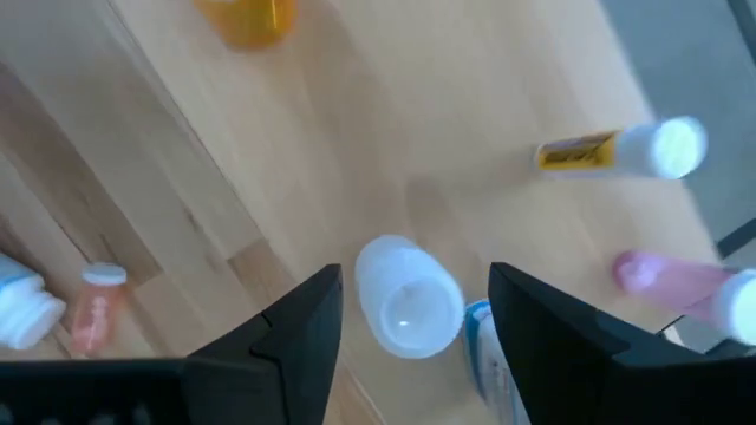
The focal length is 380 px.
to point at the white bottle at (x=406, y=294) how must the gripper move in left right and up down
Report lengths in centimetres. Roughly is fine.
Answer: left: 0 cm, down: 1 cm
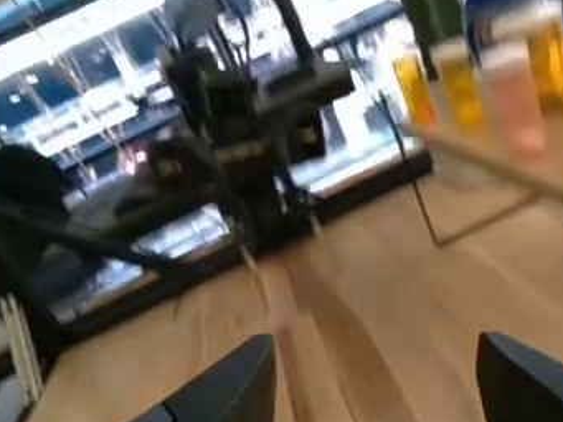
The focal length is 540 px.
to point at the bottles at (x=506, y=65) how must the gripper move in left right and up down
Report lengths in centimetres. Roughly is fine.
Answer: right: 9 cm, up: 5 cm
